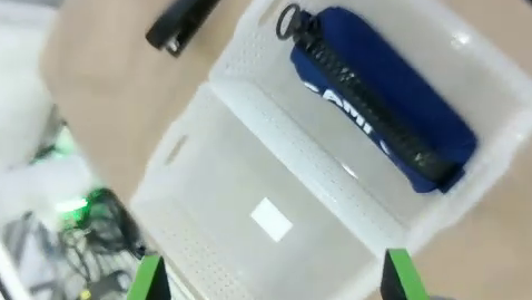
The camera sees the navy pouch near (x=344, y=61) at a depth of 35.1 cm.
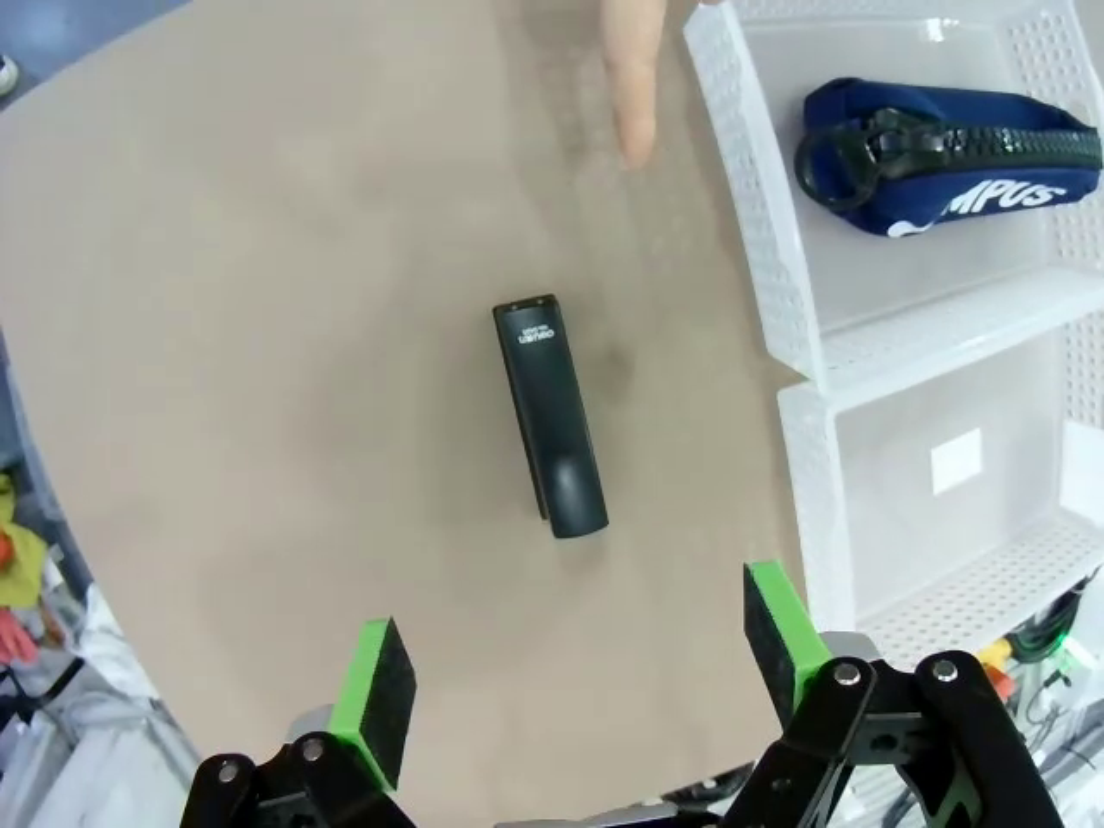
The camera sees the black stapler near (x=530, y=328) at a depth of 28.4 cm.
